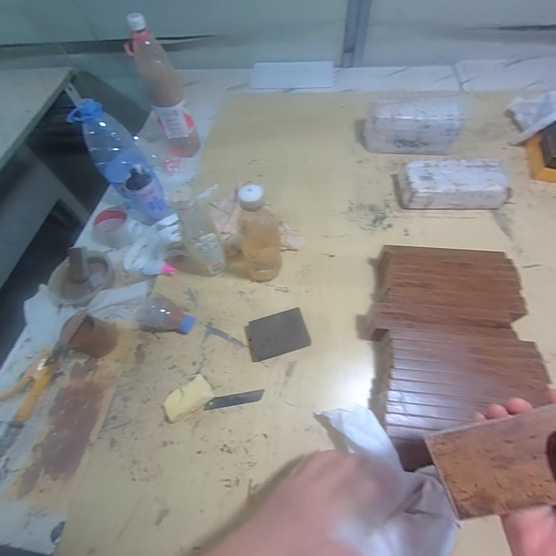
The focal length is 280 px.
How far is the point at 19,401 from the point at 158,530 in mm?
339

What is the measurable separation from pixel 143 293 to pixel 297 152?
0.549 meters

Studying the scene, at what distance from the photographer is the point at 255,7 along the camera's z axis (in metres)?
1.027

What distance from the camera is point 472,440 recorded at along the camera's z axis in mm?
240

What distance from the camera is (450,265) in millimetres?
505

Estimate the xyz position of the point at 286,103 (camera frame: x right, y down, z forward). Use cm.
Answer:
(2.9, -61.9, 100.1)

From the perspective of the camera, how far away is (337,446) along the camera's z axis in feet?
1.418

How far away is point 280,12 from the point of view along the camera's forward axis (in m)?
1.005

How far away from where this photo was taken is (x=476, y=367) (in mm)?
423

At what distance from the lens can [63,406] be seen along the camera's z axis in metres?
0.497

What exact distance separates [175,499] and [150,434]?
0.101 meters

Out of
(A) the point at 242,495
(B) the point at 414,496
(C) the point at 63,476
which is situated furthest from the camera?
(C) the point at 63,476

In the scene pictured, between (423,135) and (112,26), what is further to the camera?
(112,26)

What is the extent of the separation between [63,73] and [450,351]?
1.547m

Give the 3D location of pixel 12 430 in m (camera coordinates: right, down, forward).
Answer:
(-0.444, 0.256, 0.473)

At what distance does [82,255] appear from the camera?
59.8 centimetres

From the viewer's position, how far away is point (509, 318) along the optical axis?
0.450 m

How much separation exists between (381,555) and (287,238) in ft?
1.661

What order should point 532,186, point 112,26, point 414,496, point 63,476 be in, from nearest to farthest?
point 414,496, point 63,476, point 532,186, point 112,26

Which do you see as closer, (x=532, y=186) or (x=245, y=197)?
(x=245, y=197)

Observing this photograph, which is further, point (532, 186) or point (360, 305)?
point (532, 186)

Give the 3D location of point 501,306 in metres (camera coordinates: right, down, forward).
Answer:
(0.363, 0.046, 0.457)

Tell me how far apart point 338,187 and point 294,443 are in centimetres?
56.6
